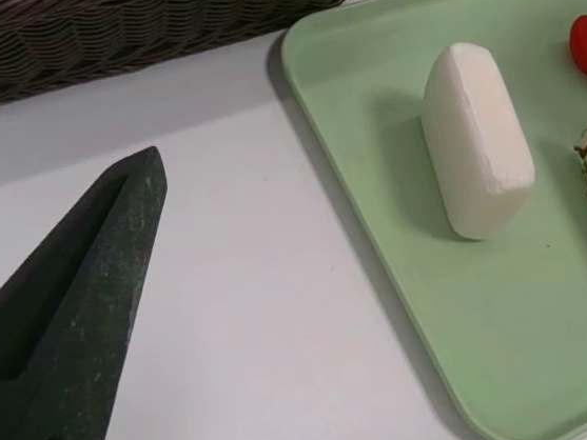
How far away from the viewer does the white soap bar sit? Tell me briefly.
It's roughly 31.5 cm from the lens.

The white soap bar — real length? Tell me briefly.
About 9.2 cm, I think.

